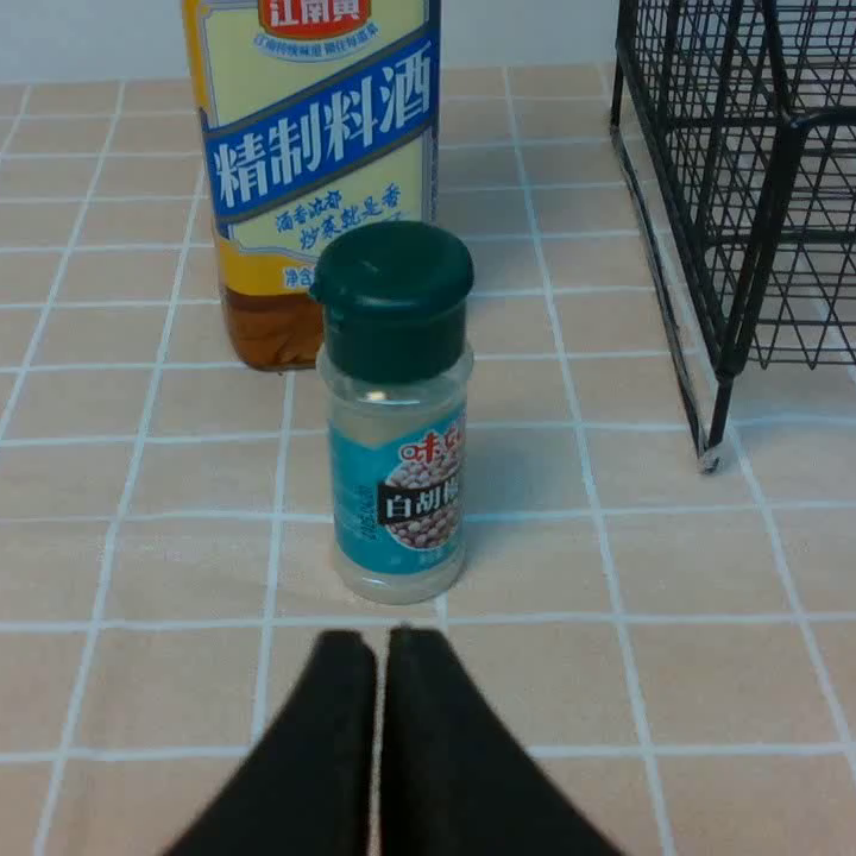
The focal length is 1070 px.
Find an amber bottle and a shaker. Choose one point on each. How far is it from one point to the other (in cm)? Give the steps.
Amber bottle: at (316, 167), depth ~ 33.1 cm
Shaker: at (400, 415), depth ~ 25.3 cm
Difference in the image plane ~ 8.2 cm
Depth difference = 33.1 - 25.3 = 7.8 cm
Straight-line distance = sqrt(difference in the image plane**2 + depth difference**2) = sqrt(8.2**2 + 7.8**2) = 11.3 cm
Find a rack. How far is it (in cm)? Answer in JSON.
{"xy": [851, 201], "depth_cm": 45.1}
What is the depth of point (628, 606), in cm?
30.0
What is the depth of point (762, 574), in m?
0.307
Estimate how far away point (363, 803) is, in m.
0.082
